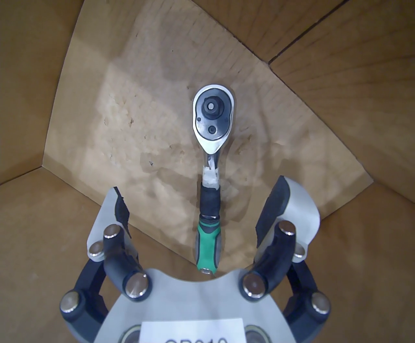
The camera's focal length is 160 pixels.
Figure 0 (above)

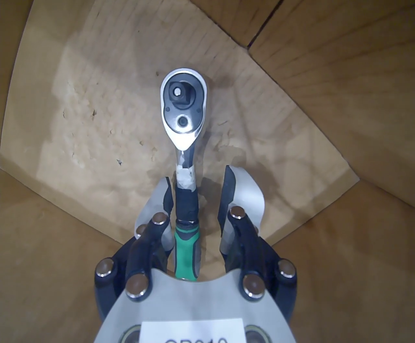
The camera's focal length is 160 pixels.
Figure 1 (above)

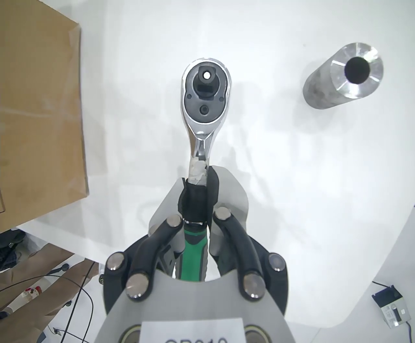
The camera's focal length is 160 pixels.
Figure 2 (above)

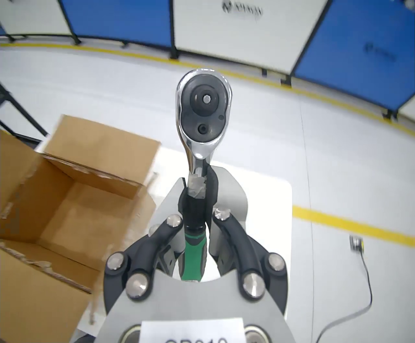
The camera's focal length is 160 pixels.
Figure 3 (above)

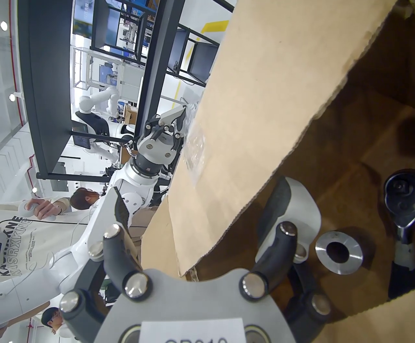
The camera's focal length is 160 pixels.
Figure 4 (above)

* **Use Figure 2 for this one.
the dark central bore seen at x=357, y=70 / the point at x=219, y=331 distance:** 17 centimetres
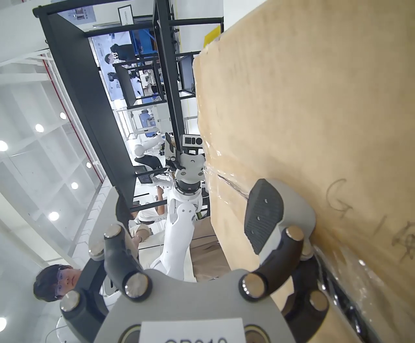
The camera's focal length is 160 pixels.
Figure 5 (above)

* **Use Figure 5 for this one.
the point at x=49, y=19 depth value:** 38 centimetres
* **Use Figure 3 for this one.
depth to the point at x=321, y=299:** 95 centimetres
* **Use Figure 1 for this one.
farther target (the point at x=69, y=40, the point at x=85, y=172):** the point at x=85, y=172
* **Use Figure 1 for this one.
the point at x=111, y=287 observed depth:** 6 centimetres
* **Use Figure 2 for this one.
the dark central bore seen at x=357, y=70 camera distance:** 10 centimetres
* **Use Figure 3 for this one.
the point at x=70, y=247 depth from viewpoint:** 43 centimetres
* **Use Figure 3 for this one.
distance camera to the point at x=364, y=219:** 124 centimetres
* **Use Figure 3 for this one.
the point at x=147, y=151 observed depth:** 39 centimetres
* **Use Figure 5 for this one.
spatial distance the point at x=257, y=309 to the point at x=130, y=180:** 90 centimetres
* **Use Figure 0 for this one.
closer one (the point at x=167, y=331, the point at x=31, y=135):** the point at x=167, y=331
